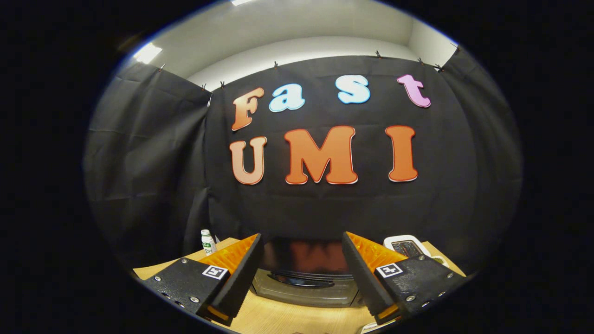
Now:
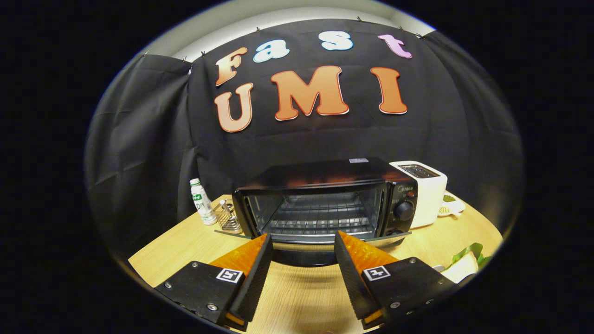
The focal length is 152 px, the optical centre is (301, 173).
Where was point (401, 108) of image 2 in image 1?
[411, 175]
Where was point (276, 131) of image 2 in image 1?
[285, 192]
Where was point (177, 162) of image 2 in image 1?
[189, 199]
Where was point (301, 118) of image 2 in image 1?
[310, 184]
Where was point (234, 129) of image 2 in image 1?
[246, 181]
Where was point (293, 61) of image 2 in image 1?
[308, 115]
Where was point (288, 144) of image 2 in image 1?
[295, 206]
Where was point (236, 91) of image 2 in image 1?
[251, 142]
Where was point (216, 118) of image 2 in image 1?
[231, 165]
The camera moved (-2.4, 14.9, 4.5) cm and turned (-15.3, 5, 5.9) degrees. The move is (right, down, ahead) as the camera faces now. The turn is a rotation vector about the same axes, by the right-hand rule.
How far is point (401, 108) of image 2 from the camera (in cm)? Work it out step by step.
In image 1: (411, 175)
Lens distortion: too large to triangulate
Estimated depth ≈ 52.9 cm
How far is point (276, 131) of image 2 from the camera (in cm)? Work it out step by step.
In image 1: (285, 192)
Lens distortion: too large to triangulate
Estimated depth ≈ 69.5 cm
